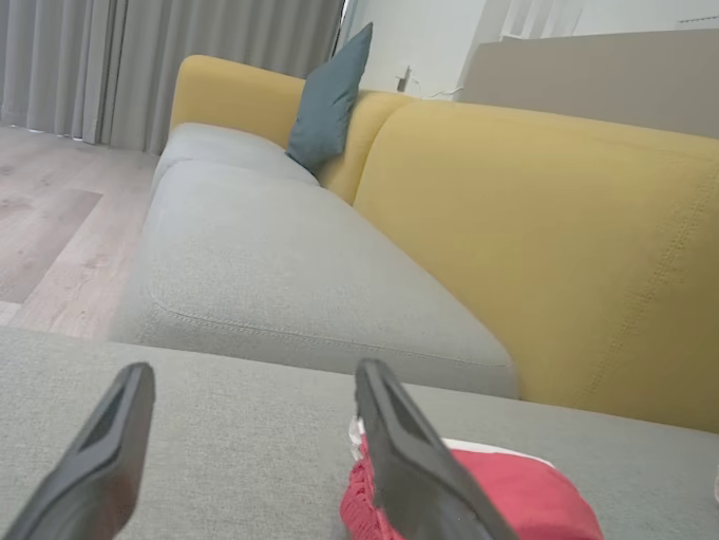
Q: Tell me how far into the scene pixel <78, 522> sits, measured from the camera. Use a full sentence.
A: From where the picture was taken, pixel <78, 522> is about 6.0 cm away.
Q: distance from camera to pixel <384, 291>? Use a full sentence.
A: Judging by eye, pixel <384, 291> is 78.4 cm from the camera.
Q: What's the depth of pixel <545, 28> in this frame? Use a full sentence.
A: Pixel <545, 28> appears at a camera distance of 190.6 cm.
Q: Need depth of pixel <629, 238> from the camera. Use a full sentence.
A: Relative to the camera, pixel <629, 238> sits at a depth of 72.8 cm.
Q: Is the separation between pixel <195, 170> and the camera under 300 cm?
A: yes
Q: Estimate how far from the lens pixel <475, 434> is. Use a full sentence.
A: In camera coordinates, pixel <475, 434> has a depth of 44.1 cm.
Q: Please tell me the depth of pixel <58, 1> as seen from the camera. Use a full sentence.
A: The image puts pixel <58, 1> at a depth of 300.4 cm.
